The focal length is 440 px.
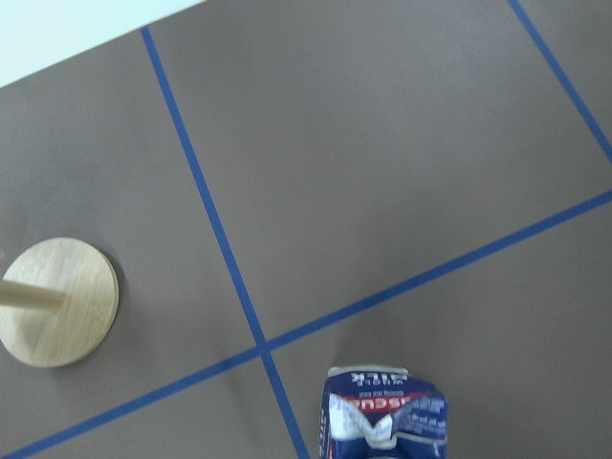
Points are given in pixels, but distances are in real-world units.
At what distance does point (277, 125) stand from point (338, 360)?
259 mm

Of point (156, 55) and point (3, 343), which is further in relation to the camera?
point (156, 55)

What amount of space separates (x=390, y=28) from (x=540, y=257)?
0.303m

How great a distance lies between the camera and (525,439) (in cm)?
39.8

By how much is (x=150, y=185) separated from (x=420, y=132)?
30.0 cm

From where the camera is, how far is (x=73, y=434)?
432 millimetres

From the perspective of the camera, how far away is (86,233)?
0.484 m

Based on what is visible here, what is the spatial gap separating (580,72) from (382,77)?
0.697 feet

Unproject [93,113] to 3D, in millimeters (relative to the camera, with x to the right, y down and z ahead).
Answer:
(-250, -140, 522)

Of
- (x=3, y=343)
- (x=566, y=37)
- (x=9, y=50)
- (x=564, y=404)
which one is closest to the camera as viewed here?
(x=564, y=404)

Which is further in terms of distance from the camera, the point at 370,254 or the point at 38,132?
the point at 38,132

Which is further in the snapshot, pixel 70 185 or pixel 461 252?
pixel 70 185

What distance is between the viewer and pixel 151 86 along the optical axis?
52.4cm

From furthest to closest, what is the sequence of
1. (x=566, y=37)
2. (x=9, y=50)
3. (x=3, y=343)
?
1. (x=9, y=50)
2. (x=566, y=37)
3. (x=3, y=343)

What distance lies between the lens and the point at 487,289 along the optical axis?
43.3 centimetres

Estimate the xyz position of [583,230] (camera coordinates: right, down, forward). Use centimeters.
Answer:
(27.4, -0.1, 43.9)

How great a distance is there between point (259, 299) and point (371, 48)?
31.0 centimetres

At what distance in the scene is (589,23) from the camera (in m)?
0.493

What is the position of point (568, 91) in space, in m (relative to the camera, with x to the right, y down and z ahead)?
(0.281, -0.151, 0.476)

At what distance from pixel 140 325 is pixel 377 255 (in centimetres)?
25.2

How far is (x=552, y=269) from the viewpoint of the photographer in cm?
43.3

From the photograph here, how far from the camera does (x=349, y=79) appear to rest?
0.502 metres

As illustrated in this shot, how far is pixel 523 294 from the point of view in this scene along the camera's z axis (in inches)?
16.90
